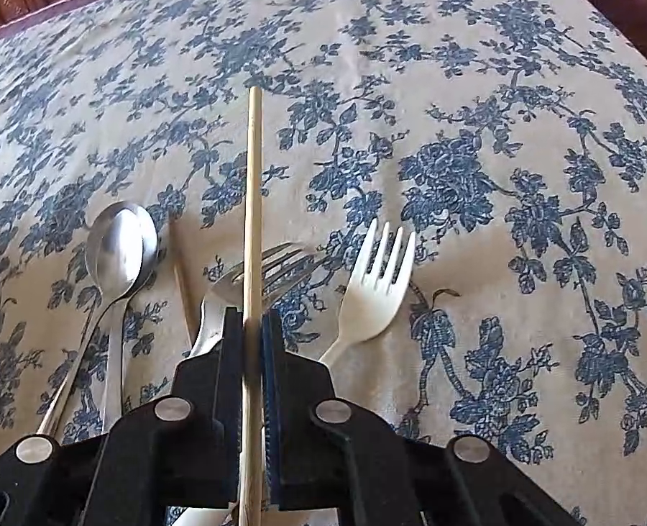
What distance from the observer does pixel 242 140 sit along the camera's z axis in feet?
0.840

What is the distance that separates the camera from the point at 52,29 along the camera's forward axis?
0.486 m

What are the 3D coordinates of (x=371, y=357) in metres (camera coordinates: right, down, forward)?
(0.019, 0.037, 0.170)

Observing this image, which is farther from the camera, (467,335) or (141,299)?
(141,299)

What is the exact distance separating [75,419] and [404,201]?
0.602 ft

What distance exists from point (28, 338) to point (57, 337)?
0.020 metres

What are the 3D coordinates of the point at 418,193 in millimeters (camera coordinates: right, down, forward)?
(47, -33, 213)

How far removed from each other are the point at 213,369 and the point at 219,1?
0.438 meters

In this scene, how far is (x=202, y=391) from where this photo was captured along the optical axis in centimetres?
8.9

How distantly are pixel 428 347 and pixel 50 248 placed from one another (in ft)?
0.701

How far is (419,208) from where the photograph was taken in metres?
0.208

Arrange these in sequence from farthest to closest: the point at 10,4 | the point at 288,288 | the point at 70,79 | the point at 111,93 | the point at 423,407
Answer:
the point at 10,4
the point at 70,79
the point at 111,93
the point at 288,288
the point at 423,407

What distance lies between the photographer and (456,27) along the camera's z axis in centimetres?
30.2

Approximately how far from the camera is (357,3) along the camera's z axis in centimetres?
34.9

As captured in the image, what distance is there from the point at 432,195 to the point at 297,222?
2.65 inches

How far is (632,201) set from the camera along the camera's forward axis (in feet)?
0.621

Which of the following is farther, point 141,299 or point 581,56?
point 581,56

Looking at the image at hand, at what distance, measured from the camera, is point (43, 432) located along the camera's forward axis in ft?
0.531

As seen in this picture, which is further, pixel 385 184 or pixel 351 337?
pixel 385 184

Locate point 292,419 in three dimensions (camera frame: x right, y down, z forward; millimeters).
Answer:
(-5, 31, 84)

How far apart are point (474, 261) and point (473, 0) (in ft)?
0.910

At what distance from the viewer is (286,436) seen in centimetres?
8.0

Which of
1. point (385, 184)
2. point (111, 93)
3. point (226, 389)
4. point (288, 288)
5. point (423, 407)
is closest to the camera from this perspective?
point (226, 389)
